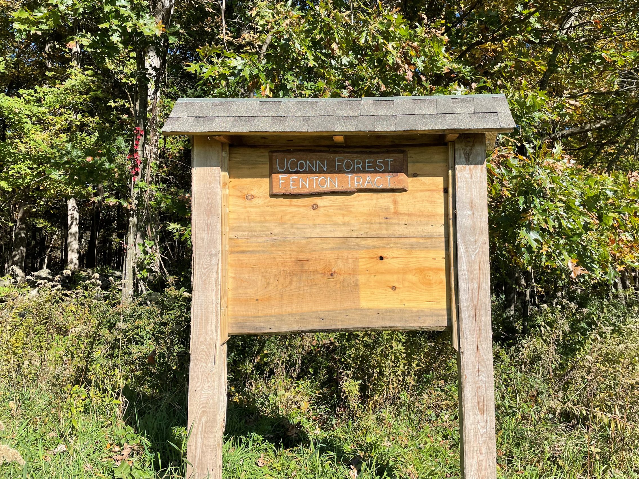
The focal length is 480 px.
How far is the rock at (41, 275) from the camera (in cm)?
683.8
